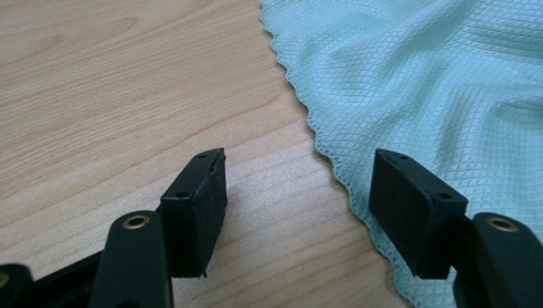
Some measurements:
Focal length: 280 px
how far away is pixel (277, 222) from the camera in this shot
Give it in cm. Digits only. 10.4
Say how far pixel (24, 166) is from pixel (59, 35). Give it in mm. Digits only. 88
